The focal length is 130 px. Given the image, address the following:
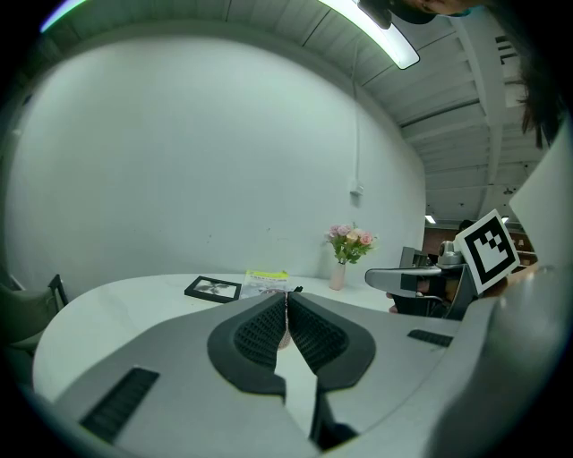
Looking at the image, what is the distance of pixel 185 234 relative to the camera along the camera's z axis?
489mm

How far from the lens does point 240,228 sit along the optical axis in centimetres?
58.3

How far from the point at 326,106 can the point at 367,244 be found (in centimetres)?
95.8

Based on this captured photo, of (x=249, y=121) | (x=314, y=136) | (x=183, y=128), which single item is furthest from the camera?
(x=314, y=136)

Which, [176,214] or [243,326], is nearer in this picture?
[243,326]

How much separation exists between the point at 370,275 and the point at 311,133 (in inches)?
32.37

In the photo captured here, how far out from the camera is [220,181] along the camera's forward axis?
532mm

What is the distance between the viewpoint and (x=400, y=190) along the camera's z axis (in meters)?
1.203

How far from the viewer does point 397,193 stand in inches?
46.11

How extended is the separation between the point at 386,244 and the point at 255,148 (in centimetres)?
131.2

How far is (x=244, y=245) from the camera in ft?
1.954

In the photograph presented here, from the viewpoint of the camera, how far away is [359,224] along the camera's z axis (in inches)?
35.72

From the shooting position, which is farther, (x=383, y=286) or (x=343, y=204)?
(x=343, y=204)

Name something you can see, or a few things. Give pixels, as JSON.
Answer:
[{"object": "holder", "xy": [284, 338]}]

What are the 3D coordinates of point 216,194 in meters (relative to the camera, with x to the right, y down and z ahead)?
(-0.302, -0.147, 0.530)

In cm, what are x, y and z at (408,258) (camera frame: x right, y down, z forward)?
(142.1, 35.3, 124.8)

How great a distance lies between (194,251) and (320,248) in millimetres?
641

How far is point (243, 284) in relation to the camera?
47.3 cm
